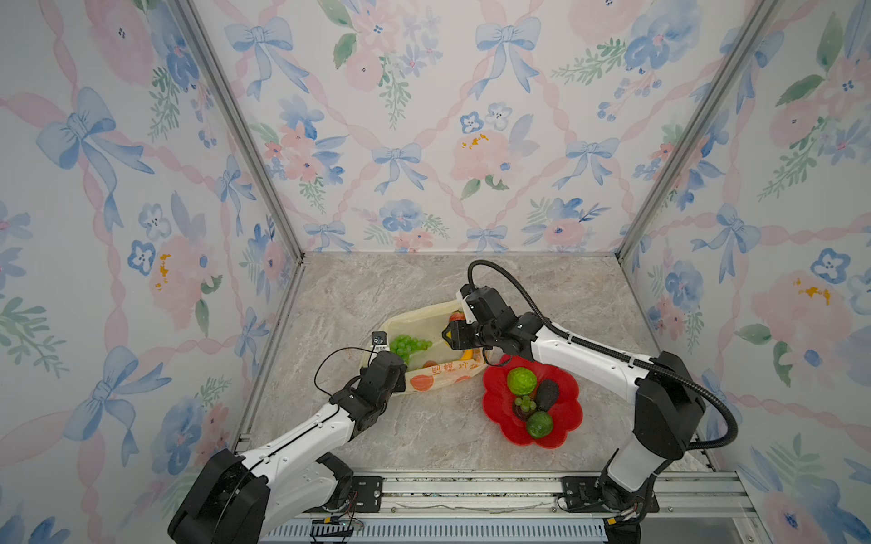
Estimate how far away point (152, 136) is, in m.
0.627
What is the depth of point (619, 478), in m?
0.631
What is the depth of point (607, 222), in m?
1.157
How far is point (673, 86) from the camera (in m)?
0.836
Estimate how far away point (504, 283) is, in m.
1.157
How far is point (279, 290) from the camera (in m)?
1.159
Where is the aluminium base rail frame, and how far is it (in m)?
(477, 506), 0.743 m
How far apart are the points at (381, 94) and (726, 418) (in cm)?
93.2
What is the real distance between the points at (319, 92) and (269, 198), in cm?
36.4
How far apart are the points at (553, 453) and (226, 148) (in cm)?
112.0
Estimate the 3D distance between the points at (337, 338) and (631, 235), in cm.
104.3
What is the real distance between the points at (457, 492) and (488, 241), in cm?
80.1
